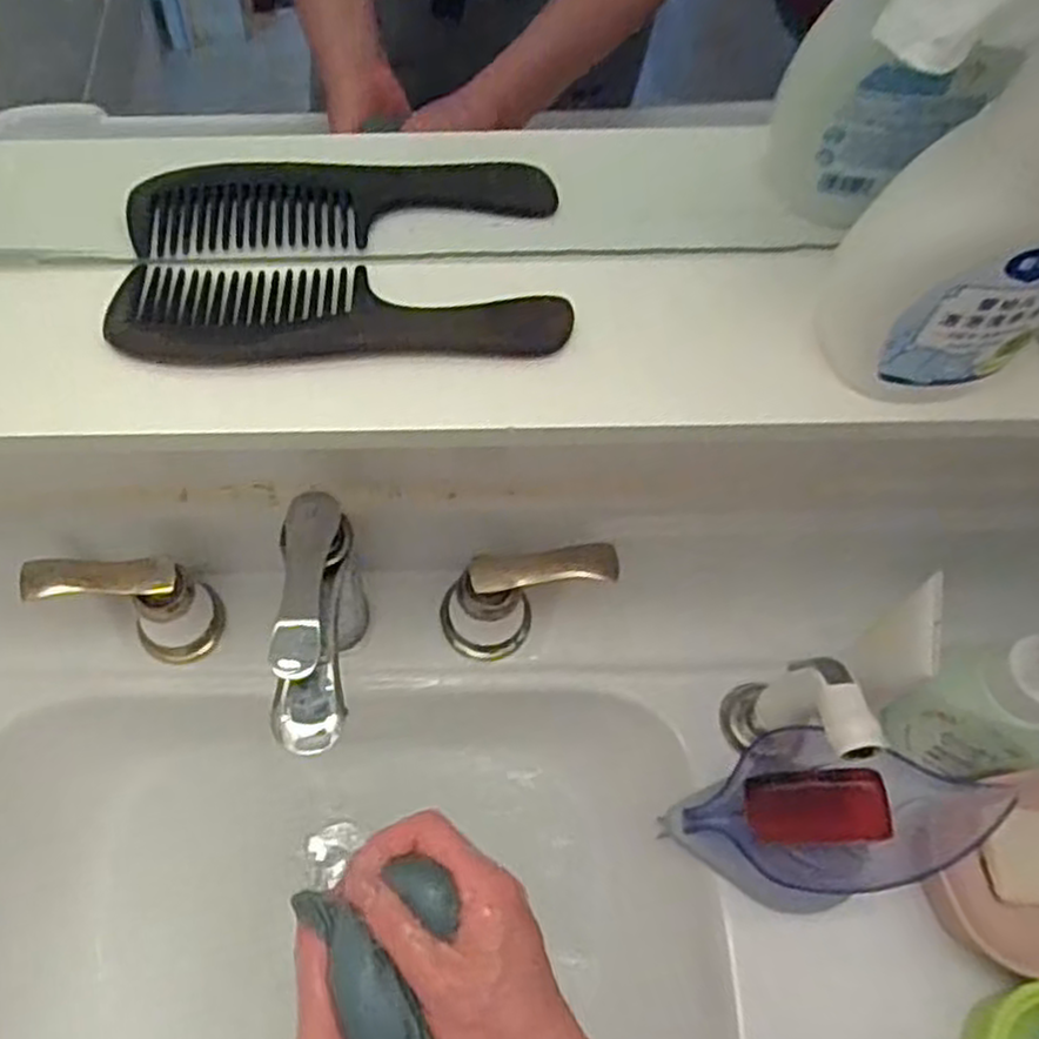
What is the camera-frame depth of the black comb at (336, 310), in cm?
37.1
